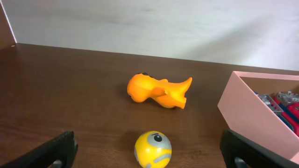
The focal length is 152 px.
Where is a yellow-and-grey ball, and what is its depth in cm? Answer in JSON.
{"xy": [153, 149], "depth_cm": 21.0}
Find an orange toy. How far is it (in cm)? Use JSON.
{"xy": [158, 91], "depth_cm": 33.0}
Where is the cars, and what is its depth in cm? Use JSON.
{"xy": [285, 105], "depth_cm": 33.2}
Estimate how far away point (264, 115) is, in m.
0.245
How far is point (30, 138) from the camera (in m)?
0.265
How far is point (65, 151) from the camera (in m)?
0.083
